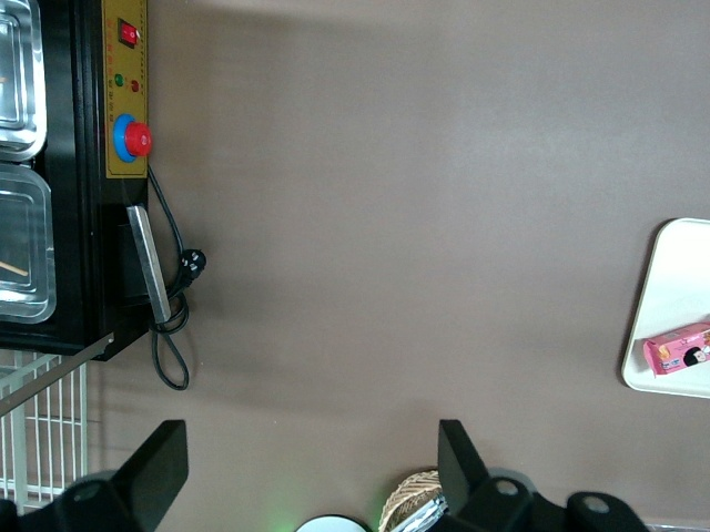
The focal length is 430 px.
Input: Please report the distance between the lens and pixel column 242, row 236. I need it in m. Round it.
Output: approximately 0.61 metres
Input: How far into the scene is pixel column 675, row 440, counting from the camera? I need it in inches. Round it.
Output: approximately 26 inches
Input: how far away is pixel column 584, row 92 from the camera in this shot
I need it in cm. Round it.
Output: approximately 55 centimetres
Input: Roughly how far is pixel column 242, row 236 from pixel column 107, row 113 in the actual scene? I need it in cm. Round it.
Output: approximately 22 centimetres
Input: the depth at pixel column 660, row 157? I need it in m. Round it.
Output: approximately 0.56 metres
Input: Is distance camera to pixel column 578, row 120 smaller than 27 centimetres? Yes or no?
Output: no
